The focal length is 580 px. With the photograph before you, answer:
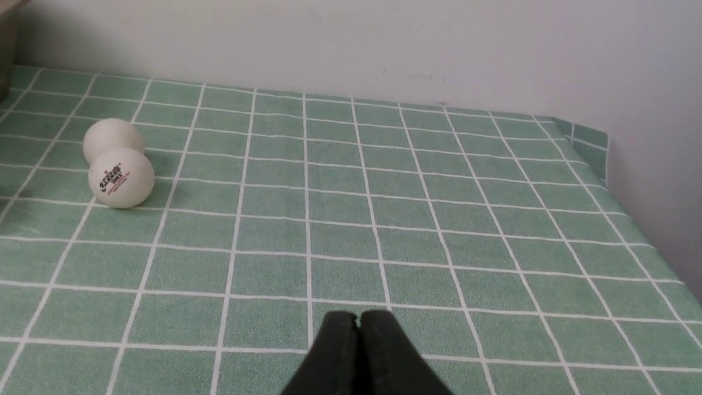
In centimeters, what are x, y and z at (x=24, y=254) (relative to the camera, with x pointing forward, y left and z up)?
(33.4, 18.7, -3.3)

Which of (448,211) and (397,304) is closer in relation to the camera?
(397,304)

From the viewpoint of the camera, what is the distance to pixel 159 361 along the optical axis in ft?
0.941

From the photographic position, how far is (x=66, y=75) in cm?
52.8

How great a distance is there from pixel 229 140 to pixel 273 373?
9.34 inches

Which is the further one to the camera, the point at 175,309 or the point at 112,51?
the point at 112,51

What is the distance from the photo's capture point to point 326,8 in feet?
1.727

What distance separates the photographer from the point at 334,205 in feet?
1.383

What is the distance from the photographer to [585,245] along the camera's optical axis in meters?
0.424

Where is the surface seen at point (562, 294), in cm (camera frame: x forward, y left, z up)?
(37.5, -13.4, -6.2)

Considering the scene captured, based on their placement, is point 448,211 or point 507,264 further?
point 448,211

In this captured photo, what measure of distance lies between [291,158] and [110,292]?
0.621 ft

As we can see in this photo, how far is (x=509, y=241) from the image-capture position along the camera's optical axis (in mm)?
415

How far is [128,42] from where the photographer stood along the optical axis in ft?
1.747

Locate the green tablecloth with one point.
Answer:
(365,231)

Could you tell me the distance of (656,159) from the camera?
2.113 ft

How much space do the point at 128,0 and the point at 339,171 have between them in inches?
9.60

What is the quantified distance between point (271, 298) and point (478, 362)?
11.9 centimetres
